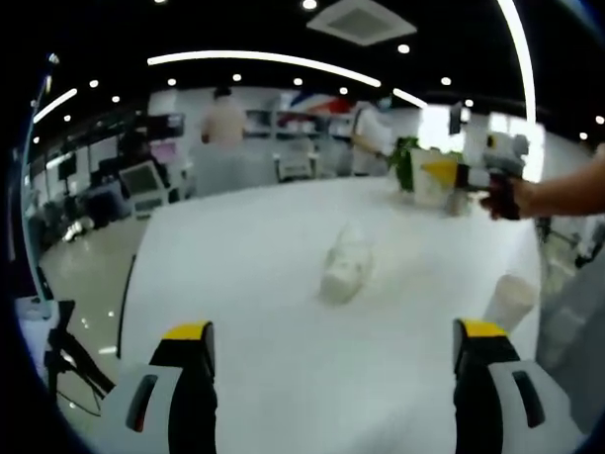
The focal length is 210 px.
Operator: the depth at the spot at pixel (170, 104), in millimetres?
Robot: 3466
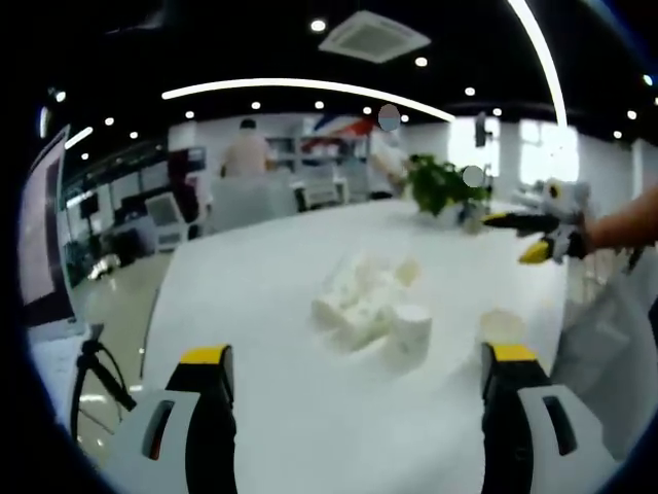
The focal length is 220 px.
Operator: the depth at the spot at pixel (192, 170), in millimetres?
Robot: 2161
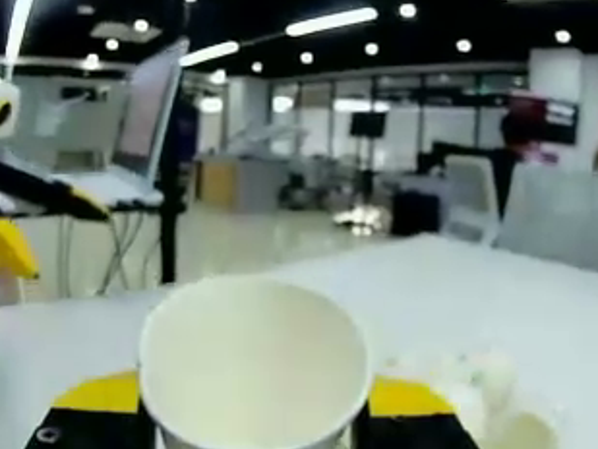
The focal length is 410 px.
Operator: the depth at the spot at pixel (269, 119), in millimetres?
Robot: 5954
